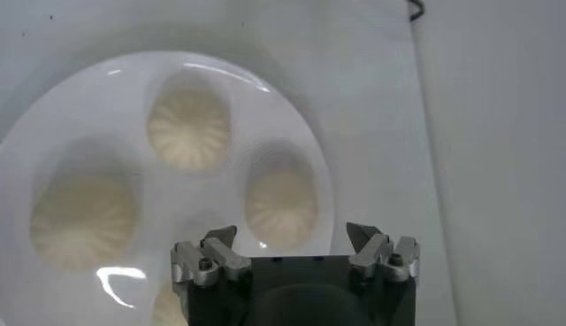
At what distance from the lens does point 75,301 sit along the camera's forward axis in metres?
0.27

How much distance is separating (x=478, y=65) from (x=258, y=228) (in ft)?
1.02

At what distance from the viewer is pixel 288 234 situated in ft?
1.09

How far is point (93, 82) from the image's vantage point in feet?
0.89

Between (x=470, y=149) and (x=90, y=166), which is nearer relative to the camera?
(x=90, y=166)

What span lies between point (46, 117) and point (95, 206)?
0.09 m

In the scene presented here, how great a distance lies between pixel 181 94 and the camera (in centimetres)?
28.7

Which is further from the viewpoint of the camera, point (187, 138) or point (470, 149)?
point (470, 149)

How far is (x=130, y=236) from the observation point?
26.8 cm

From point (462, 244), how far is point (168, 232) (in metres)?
0.38

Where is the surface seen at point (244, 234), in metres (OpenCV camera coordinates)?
(-0.044, 0.072, 0.320)

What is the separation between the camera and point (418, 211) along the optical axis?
0.39 m

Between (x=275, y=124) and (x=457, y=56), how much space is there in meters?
0.24

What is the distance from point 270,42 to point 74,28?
204 mm

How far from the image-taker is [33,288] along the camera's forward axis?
0.25 meters

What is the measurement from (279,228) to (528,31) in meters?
0.32

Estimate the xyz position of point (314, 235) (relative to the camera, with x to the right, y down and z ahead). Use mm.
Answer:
(34, 77, 334)

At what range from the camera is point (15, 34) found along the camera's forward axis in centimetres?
27.4

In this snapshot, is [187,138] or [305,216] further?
[305,216]

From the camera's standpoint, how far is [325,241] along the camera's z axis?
0.33 meters

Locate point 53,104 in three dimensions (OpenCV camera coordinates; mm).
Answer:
(-208, -57, 259)
